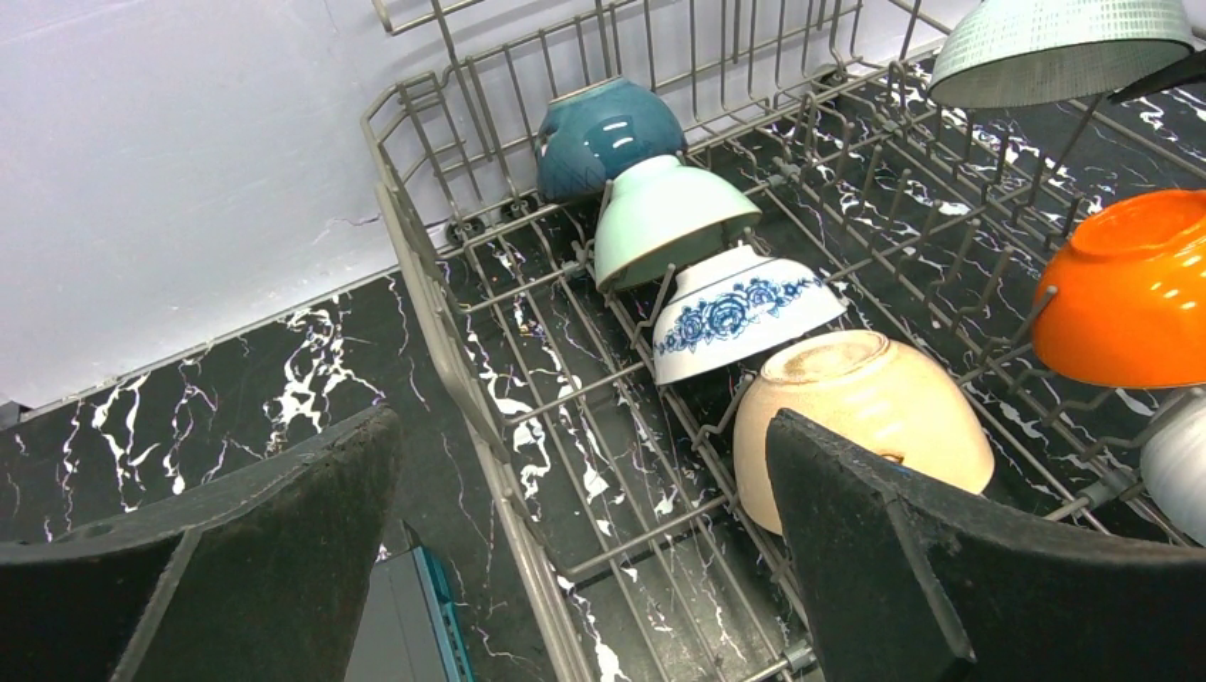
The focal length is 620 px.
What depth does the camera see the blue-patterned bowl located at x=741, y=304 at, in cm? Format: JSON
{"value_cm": 32.0}
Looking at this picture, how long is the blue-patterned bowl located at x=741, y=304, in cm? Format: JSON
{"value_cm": 9.4}
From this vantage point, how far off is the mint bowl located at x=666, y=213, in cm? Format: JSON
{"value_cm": 37.2}
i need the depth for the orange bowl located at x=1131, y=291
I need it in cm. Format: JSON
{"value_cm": 27.7}
